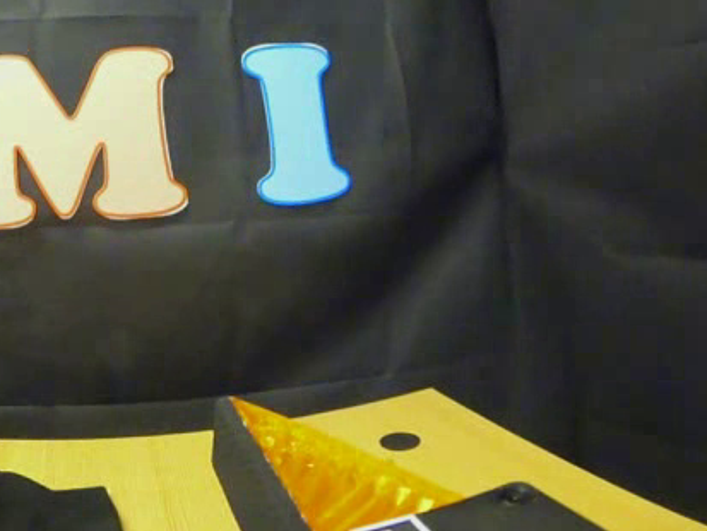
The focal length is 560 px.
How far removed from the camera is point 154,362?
0.865m

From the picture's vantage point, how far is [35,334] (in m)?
0.771

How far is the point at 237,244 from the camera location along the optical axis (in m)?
0.890

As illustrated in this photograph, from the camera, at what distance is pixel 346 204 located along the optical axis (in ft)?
3.147

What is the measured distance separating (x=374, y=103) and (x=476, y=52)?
284 mm

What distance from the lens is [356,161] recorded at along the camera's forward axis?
95.8 centimetres

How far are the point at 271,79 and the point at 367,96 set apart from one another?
17.7cm

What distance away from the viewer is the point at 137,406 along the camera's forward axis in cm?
86.1

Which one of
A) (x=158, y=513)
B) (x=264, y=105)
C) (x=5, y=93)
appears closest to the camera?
(x=158, y=513)

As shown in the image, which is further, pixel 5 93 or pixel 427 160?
pixel 427 160

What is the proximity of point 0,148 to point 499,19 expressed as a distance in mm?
985

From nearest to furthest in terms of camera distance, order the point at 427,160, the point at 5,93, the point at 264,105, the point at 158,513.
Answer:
the point at 158,513 → the point at 5,93 → the point at 264,105 → the point at 427,160

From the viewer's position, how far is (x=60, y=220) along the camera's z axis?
0.766 m

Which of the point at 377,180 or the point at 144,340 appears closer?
the point at 144,340

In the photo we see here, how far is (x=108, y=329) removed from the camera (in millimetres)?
822

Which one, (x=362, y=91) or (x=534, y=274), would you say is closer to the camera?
(x=362, y=91)

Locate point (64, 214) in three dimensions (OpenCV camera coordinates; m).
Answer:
(-0.434, -0.086, 0.768)

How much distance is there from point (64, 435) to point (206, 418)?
9.54 inches

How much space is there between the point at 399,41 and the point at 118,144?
1.818ft

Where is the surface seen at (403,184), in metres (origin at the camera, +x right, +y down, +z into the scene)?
(0.092, -0.155, 0.995)

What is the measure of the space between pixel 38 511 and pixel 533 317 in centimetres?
94.0

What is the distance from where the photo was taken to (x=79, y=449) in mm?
659

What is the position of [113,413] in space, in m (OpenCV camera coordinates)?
(-0.369, 0.284, 0.843)
